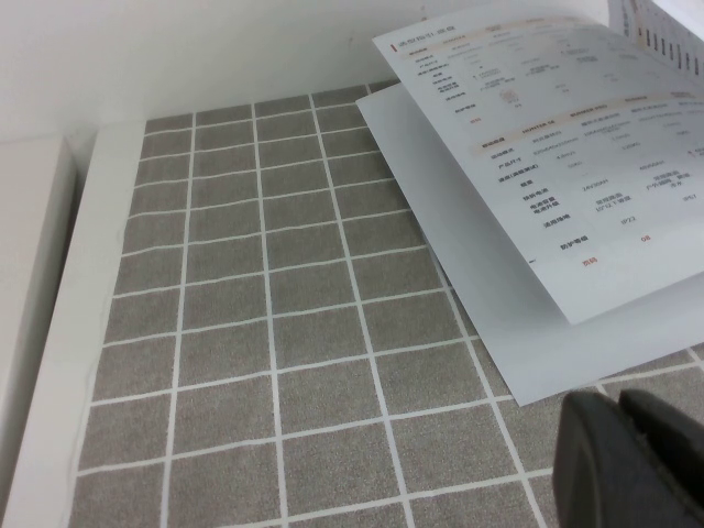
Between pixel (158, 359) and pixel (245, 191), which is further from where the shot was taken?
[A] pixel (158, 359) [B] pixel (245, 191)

B

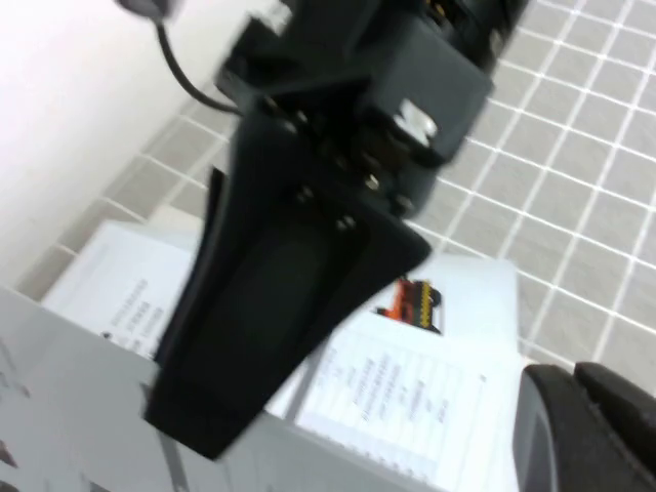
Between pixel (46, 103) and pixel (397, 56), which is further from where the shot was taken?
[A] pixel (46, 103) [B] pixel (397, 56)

A

